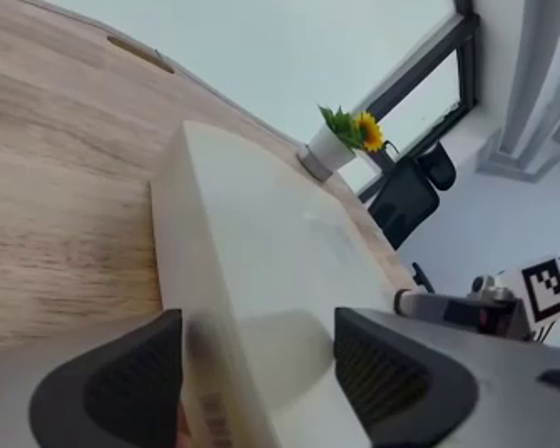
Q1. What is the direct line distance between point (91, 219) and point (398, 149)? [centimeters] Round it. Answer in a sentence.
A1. Point (91, 219) and point (398, 149) sit about 201cm from each other.

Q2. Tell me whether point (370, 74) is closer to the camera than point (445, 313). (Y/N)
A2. N.

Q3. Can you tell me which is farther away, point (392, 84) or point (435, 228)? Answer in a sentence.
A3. Comparing how far point (392, 84) and point (435, 228) are from the camera, the farther is point (435, 228).

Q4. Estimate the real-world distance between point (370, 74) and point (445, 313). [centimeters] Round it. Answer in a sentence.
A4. The distance from point (370, 74) to point (445, 313) is 121cm.

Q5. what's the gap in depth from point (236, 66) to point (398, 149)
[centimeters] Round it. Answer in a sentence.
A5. Along the optical axis, point (398, 149) lies beyond point (236, 66) by 100cm.

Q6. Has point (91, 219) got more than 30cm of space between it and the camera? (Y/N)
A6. N.

